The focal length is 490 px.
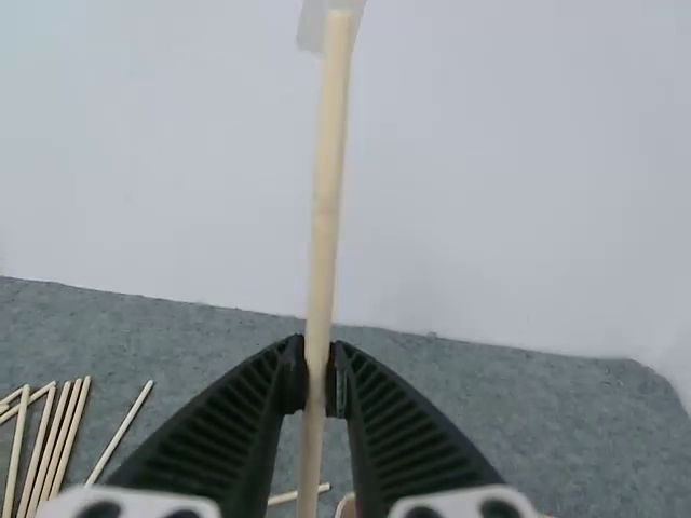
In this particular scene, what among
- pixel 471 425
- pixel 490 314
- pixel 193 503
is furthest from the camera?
pixel 490 314

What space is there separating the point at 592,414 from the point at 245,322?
40.1 centimetres

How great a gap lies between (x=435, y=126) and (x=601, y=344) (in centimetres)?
38.8

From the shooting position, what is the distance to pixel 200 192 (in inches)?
22.53

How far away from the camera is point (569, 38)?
463 millimetres

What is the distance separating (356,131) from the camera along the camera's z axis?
20.46 inches

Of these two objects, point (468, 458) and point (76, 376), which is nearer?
point (468, 458)

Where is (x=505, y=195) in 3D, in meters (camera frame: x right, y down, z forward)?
(0.186, -0.067, 0.555)

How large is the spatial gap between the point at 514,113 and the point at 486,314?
0.875 ft

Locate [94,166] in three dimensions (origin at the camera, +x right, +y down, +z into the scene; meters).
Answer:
(-0.280, -0.101, 0.560)

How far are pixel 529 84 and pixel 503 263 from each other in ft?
0.706

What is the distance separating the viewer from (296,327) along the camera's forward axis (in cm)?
60.1

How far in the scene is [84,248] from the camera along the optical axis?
2.045 ft

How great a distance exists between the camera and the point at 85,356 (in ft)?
1.753

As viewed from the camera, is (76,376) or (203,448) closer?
(203,448)

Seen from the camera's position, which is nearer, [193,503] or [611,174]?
[193,503]

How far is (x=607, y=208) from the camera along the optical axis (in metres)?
0.558

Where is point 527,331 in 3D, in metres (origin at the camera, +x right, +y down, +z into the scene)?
(0.249, 0.102, 0.659)

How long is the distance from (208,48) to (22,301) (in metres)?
0.382

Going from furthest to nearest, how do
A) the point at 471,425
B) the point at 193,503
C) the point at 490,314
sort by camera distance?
1. the point at 490,314
2. the point at 471,425
3. the point at 193,503

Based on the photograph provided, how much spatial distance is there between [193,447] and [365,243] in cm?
51.7

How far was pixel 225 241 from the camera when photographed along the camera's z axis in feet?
1.997

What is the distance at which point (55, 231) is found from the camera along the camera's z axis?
24.06 inches
